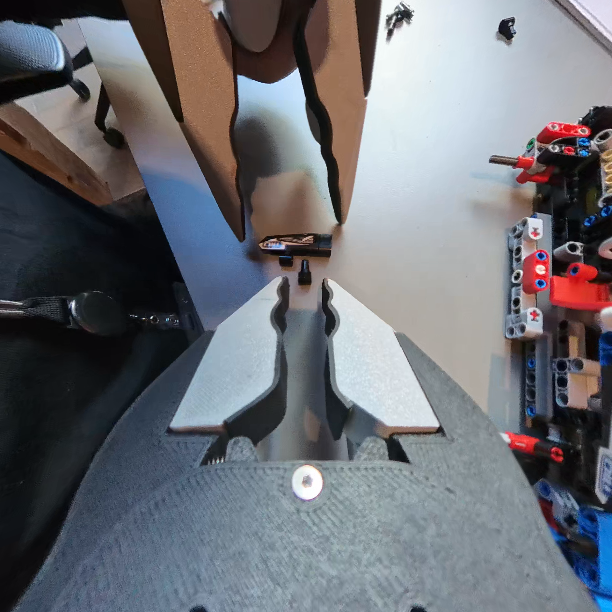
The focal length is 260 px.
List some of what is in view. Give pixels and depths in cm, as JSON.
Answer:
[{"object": "pale grey bench", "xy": [414, 139], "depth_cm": 18.9}, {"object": "black office chair", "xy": [36, 56], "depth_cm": 24.2}]

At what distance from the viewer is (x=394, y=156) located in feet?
0.609

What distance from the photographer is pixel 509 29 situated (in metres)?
0.205

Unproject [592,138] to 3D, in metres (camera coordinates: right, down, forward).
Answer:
(0.170, -0.099, 0.152)

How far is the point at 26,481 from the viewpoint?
114 millimetres

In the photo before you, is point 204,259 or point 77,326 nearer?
point 77,326

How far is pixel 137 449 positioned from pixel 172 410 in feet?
0.035

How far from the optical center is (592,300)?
12.8 centimetres

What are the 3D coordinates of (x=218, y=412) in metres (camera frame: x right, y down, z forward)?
(-0.023, 0.027, 0.066)

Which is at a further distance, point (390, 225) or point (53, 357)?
point (390, 225)

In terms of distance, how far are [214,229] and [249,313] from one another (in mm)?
101

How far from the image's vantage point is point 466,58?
0.207 m

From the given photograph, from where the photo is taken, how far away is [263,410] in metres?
0.069

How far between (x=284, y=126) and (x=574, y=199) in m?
0.194

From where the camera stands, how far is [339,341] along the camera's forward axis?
91 millimetres

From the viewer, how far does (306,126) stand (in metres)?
0.197

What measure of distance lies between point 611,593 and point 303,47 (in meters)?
0.230

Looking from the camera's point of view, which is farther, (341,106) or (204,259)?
(204,259)
